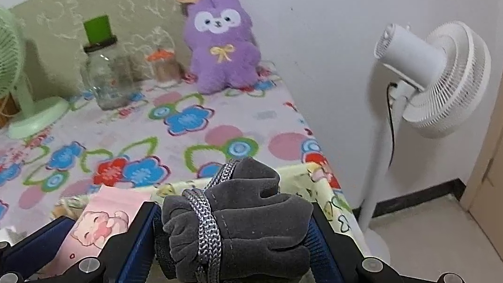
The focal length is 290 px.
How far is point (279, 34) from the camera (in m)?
0.646
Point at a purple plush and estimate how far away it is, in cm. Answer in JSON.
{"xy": [226, 57], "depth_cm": 52.2}
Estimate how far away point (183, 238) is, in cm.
9.4
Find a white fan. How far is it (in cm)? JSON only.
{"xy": [442, 70], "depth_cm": 48.8}
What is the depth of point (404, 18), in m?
0.629
